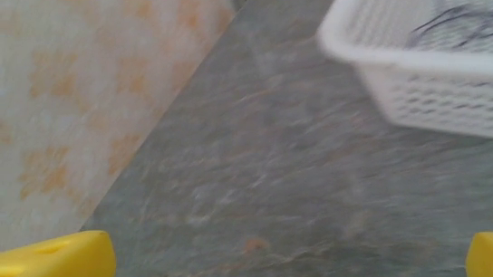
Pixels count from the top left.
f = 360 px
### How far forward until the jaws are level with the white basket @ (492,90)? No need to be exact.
5 inches or so.

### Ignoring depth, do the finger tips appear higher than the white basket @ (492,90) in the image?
No.

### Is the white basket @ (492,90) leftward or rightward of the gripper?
My answer: right.

